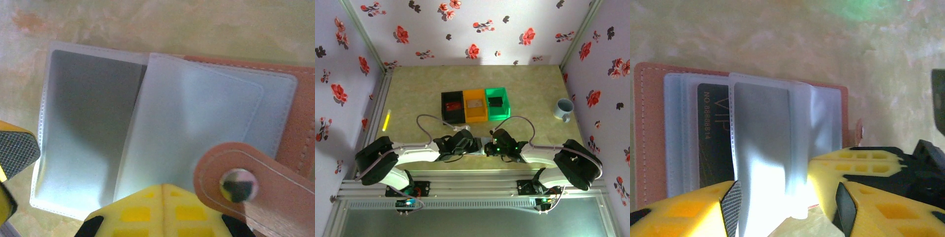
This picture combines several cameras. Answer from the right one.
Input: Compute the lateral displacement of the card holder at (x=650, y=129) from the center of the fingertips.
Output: left by 2.9 inches
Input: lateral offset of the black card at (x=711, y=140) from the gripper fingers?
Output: left by 1.7 inches
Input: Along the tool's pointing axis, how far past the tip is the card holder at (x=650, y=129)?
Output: ~0.6 inches
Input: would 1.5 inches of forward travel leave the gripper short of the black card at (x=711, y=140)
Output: no
